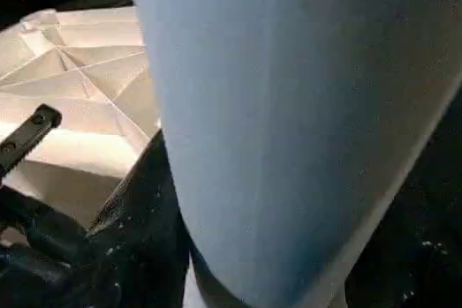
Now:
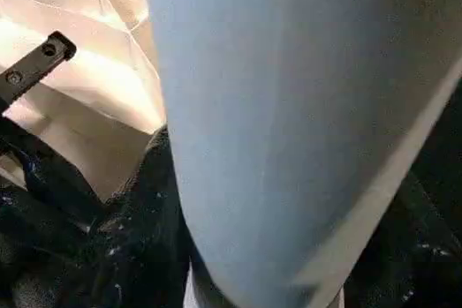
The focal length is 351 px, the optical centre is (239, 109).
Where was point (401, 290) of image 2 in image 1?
on the gripper
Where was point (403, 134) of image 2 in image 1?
on the gripper
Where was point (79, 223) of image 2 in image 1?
hidden
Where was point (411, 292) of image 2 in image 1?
on the gripper
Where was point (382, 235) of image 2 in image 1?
on the gripper
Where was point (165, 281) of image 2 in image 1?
on the gripper
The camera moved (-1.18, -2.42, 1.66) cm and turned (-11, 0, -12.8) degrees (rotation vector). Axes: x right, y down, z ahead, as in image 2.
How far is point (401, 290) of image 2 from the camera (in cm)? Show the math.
Match in image 1: it moves with the camera, so can't triangulate
Depth ≈ 6.6 cm
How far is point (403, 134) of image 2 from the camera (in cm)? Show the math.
Match in image 1: it moves with the camera, so can't triangulate
Depth ≈ 5.3 cm
